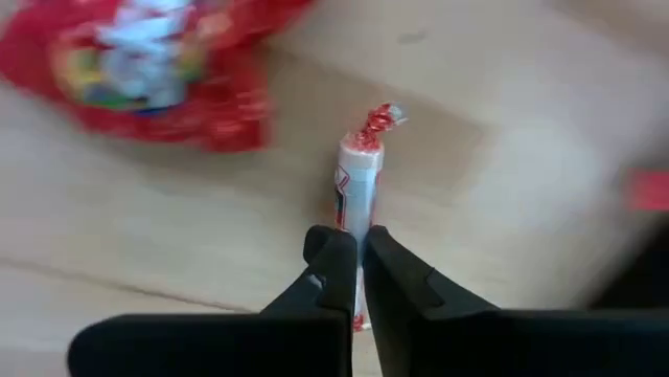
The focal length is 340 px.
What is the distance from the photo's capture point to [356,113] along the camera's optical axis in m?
0.101

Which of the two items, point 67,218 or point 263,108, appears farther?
point 67,218

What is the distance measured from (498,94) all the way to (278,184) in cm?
7.3

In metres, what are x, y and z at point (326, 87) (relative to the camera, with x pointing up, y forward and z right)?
(0.028, 0.097, -0.002)

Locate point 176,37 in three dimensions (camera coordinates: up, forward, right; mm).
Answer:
(33, 75, -35)

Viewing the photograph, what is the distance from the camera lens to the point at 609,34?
0.305 ft

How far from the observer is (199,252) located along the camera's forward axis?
0.124 m

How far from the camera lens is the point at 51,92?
0.270ft

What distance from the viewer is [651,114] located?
0.345 feet

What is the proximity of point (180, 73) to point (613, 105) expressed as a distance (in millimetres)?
124

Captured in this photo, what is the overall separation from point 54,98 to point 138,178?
32 mm

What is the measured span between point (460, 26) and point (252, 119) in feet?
0.200

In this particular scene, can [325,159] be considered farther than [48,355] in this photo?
No

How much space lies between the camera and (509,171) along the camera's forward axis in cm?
11.3

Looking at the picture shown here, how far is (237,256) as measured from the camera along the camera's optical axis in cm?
12.5

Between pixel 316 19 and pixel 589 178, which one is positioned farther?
pixel 589 178

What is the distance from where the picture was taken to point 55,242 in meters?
0.118
